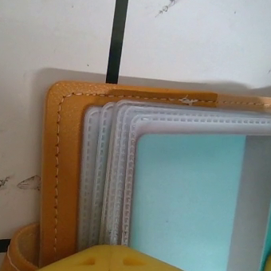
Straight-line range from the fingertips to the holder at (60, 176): 0.03 meters.
